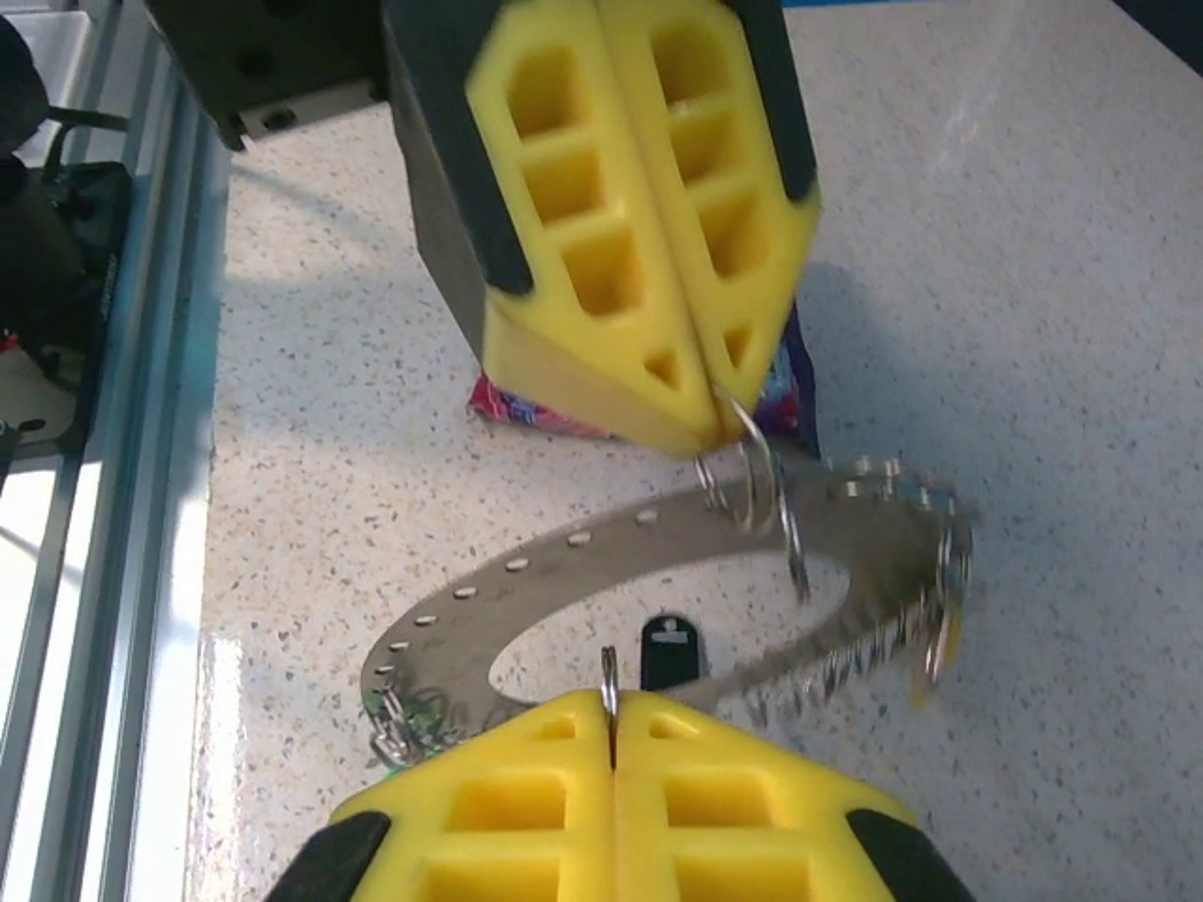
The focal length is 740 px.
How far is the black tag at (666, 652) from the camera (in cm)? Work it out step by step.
Physical span ≈ 2.5 cm
Opposite edges: (640, 652), (703, 652)
Apparent span = 703 − 640 = 63 px
Distance from the camera = focal length × physical span ÷ apparent span = 740 × 2.5 ÷ 63 = 29.4 cm
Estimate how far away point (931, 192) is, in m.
0.462
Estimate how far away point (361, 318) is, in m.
0.378
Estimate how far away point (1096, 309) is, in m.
0.412
